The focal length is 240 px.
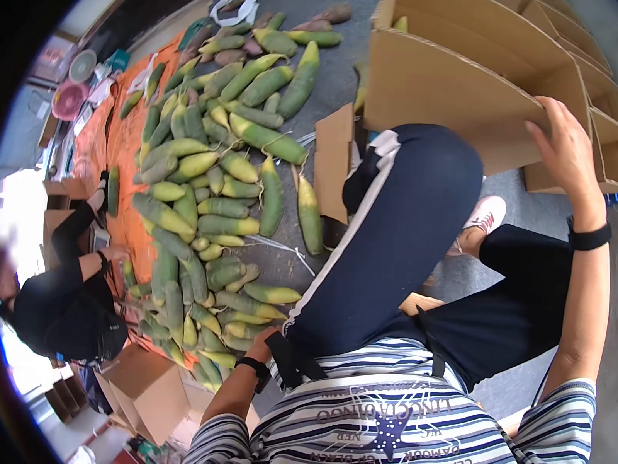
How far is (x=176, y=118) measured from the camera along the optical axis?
0.571 metres

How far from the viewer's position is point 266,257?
0.717 meters

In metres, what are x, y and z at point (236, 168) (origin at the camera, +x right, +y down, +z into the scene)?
(-0.199, -0.169, 0.607)

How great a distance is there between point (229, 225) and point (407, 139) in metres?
0.575

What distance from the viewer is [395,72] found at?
282mm

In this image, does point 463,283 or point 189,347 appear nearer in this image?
point 463,283

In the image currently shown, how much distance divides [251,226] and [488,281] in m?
0.733

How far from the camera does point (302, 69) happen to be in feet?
1.909

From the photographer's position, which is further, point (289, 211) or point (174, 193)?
point (289, 211)

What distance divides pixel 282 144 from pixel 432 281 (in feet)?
1.843

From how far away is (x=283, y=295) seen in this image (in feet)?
2.198

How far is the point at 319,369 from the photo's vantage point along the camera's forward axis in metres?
0.294

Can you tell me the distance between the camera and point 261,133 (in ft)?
2.015

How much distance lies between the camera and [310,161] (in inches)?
25.66

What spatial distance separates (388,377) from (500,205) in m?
0.573

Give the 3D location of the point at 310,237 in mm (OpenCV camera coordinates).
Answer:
(5, 15, 640)

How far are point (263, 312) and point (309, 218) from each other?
1.055ft

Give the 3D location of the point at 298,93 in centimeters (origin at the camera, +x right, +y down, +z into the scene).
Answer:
(-4.5, -39.6, 60.0)

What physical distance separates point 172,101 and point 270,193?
492 mm

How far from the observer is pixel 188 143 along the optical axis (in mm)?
587

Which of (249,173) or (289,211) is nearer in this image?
(249,173)
